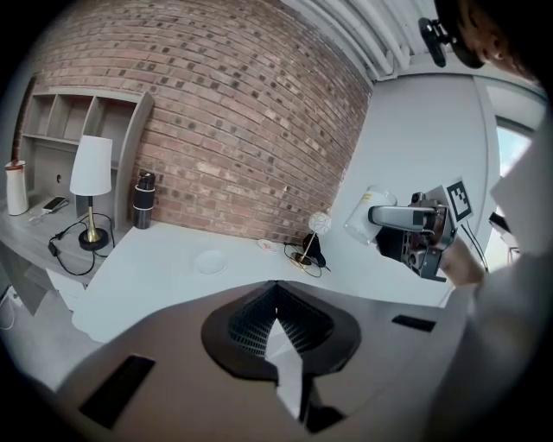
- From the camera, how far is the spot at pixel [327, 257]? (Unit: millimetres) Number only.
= 1059
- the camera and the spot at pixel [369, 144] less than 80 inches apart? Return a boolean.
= true
